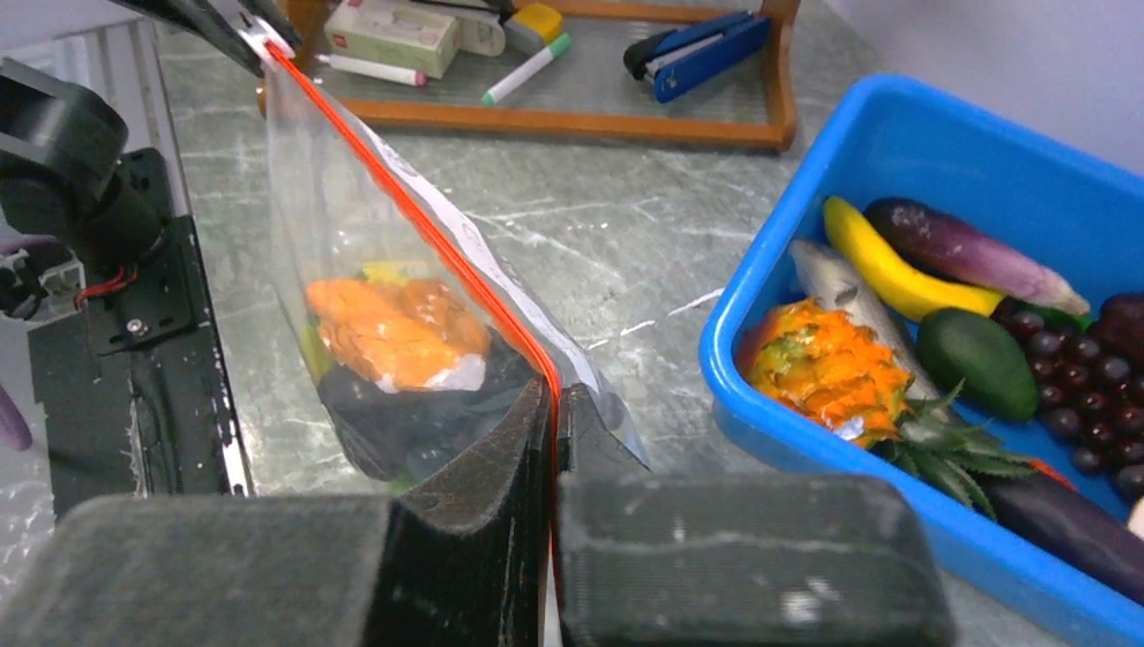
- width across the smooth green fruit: 5.7 cm
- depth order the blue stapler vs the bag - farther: The blue stapler
